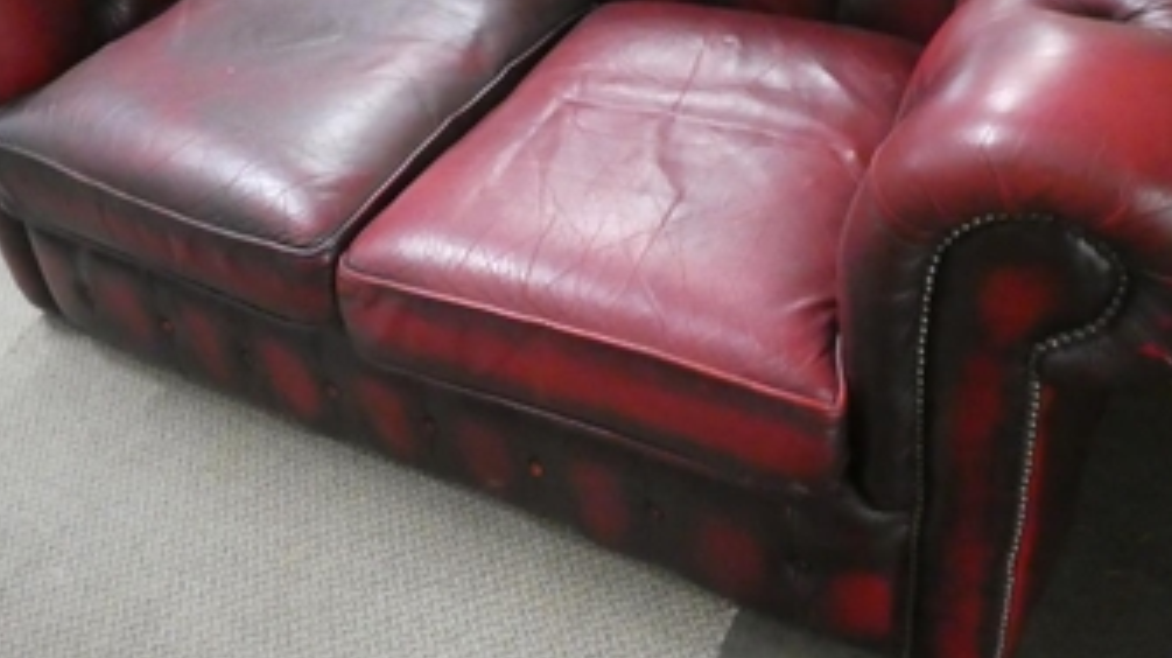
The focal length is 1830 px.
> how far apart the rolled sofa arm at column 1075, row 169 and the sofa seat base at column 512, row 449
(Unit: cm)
70.4 cm
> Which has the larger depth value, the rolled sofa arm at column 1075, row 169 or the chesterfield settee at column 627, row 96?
the chesterfield settee
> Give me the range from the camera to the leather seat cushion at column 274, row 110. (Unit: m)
1.927 m
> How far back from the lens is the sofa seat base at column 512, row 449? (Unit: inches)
72.1 in
